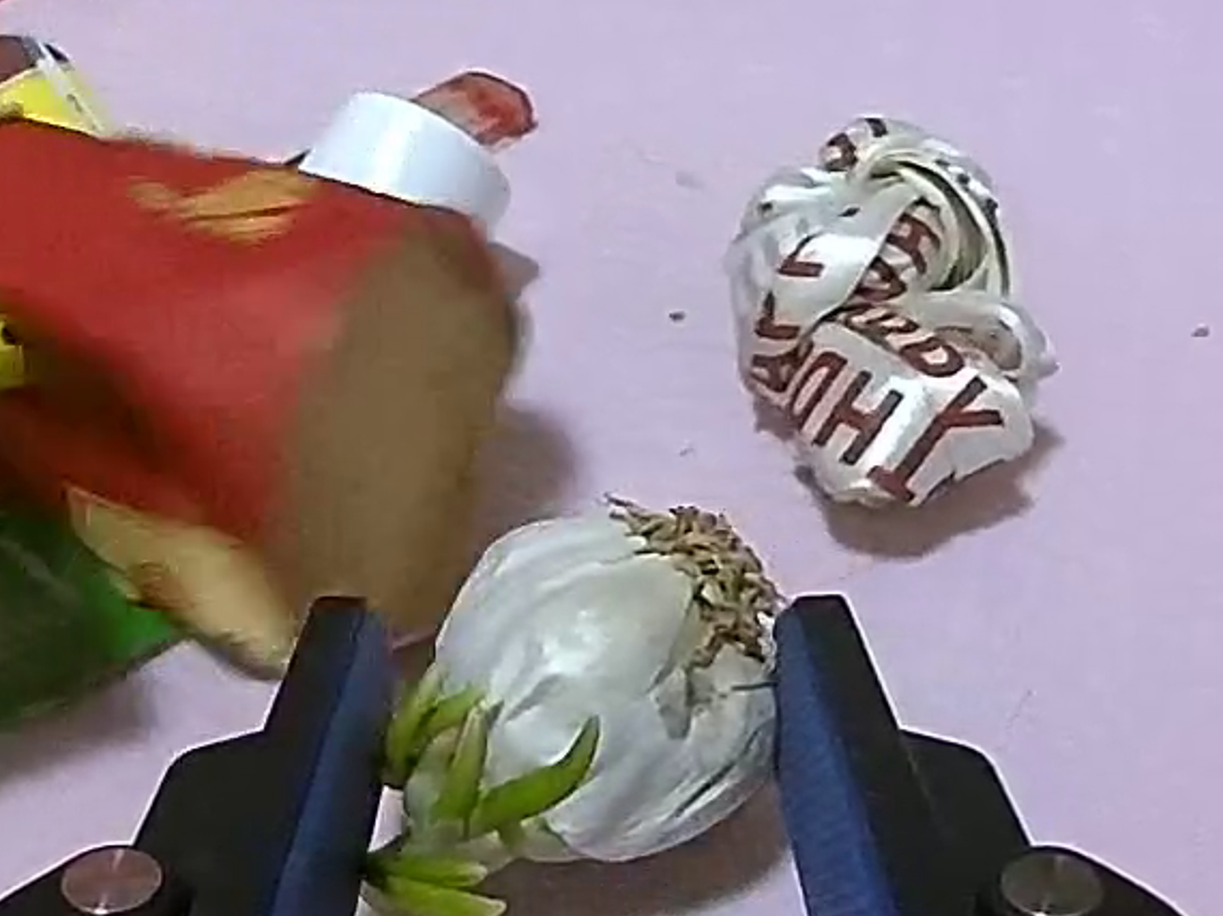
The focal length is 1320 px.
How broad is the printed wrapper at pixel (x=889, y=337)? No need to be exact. 4 cm
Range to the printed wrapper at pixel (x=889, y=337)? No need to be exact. 16 cm
